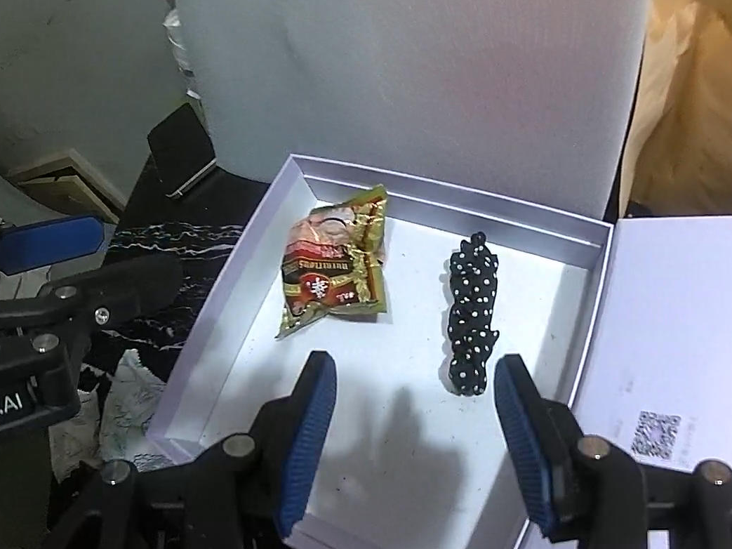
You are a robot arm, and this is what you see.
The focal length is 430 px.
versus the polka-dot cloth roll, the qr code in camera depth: closer
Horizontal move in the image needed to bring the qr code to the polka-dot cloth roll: left.
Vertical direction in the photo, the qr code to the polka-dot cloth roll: up.
